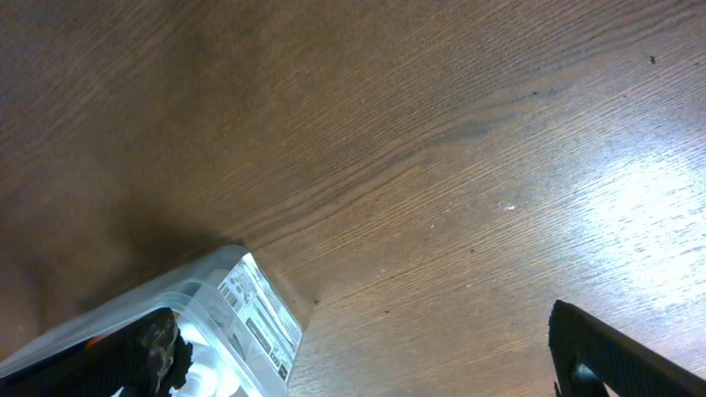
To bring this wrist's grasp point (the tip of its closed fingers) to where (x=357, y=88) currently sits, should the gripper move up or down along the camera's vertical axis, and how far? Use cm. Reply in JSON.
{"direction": "up", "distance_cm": 11.1}

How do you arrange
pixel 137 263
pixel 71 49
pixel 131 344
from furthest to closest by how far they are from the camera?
pixel 137 263 → pixel 71 49 → pixel 131 344

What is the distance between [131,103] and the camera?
27.8 centimetres

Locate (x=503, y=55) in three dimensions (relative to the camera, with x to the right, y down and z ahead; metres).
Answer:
(0.100, -0.092, 0.231)

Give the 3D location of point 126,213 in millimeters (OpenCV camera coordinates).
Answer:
(-197, 14, 313)

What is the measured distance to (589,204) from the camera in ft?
0.839

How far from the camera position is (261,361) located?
0.251 meters

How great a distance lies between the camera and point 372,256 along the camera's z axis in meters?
0.294

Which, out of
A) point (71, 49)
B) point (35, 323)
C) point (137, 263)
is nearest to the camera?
point (71, 49)

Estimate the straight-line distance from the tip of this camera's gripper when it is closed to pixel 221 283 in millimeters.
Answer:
185

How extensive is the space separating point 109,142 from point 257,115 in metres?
0.133

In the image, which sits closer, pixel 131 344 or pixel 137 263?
pixel 131 344

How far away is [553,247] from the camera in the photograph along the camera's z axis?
0.270 meters

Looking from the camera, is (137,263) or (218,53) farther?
(137,263)

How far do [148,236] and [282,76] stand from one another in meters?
0.190

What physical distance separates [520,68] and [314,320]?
0.850 feet

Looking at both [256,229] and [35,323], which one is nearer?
[256,229]

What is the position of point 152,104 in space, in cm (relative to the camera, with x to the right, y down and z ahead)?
(-15.3, -7.2, 27.6)

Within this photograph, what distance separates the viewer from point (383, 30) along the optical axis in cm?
23.6

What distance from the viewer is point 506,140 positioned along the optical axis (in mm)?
249

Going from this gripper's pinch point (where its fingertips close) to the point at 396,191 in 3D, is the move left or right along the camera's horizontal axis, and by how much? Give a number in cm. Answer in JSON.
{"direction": "right", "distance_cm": 3.6}

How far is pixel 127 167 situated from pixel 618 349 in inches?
13.20

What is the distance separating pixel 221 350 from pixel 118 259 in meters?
0.181

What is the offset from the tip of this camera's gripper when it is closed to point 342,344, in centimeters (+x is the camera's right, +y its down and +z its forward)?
(-0.7, 10.1, 23.4)

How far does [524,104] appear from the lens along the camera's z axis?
239 mm

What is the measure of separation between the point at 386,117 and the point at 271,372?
199mm

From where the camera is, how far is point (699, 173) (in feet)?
0.784
